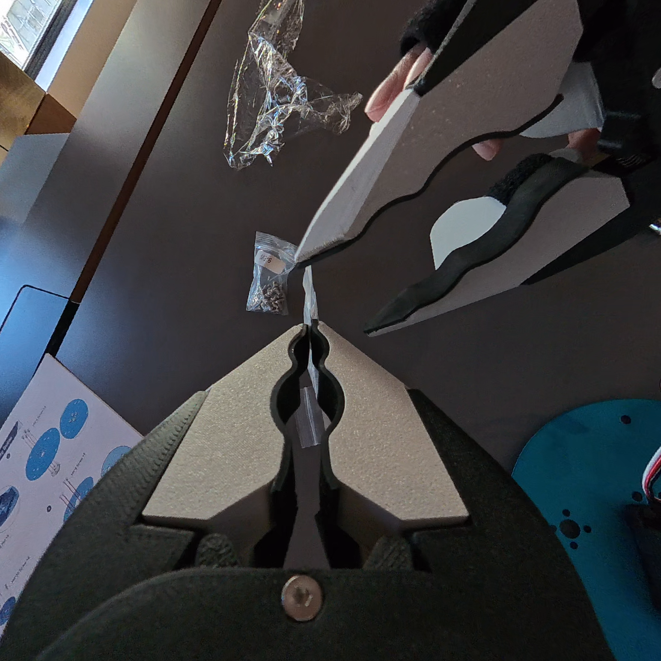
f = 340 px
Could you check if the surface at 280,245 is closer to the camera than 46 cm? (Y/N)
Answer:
Y
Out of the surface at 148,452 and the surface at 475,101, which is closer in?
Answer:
The surface at 148,452
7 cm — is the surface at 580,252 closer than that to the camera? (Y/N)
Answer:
N
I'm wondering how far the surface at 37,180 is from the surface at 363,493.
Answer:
176.3 cm
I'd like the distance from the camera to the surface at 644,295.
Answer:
19.6 cm
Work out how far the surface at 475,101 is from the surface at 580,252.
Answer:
7.1 cm
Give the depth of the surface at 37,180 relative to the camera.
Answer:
129.6 cm
